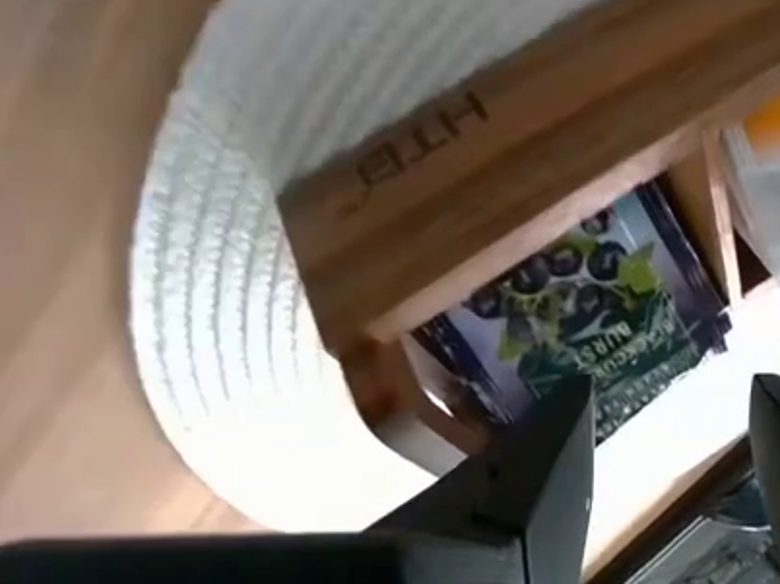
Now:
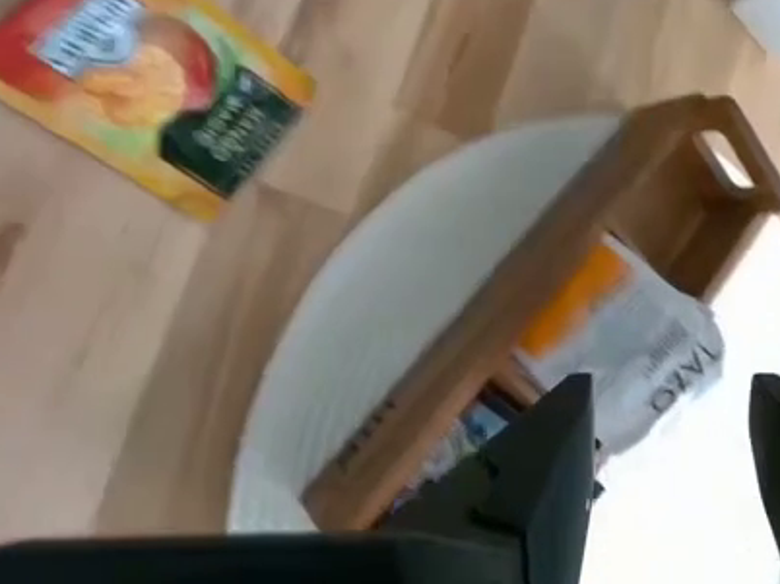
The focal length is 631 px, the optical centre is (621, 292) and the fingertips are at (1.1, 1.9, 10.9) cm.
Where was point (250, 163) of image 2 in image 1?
out of view
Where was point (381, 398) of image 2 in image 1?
[452, 80]
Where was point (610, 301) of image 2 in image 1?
out of view
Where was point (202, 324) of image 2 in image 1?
out of view
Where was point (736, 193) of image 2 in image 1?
out of view
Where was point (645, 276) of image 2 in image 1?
out of view
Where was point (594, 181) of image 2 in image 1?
out of view
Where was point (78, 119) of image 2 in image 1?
out of view
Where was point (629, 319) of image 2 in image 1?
out of view
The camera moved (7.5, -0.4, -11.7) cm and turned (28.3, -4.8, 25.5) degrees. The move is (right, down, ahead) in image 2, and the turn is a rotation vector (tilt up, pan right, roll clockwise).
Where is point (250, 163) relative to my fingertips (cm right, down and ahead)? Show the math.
Same point in image 1: out of view, so can't triangulate
Depth ≈ 22.9 cm
Right of the camera ≈ -13.7 cm
Down from the camera ≈ -4.7 cm
From the fingertips = (right, down, depth) − fingertips = (-13.7, -4.7, 22.9) − (1.1, 1.9, 10.9) = (-14.8, -6.6, 12.0) cm
Is that point where the fingertips would close? no
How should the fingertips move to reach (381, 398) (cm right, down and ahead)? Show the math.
Same point in image 1: (452, 80)
Lens distortion: small
With the camera's turn undone = (452, 80) rotated by (-28.3, 4.8, -25.5) degrees = (505, 470)
Shift in x = 505 − 381 = 124 px
Pixels from centre = 505 − 621 = -116 px
Depth = (focal length × move right − pixels from centre × move ahead) ÷ shift = (631 × 7.5 − (-116) × (-11.7)) ÷ 124 = (4732.5 − 1357.2) ÷ 124 = 3375.3 ÷ 124 = 27.2 cm
Right of the camera = (x − centre x) × depth ÷ focal length = (381 − 621) × 27.2 ÷ 631 = -10.3 cm
Down from the camera = (y − centre y) × depth ÷ focal length = (398 − 292) × 27.2 ÷ 631 = 4.6 cm
From the fingertips = (right, down, depth) − fingertips = (-10.3, 4.6, 27.2) − (1.1, 1.9, 10.9) = (-11.4, 2.7, 16.3) cm
Is that point where the fingertips would close? no
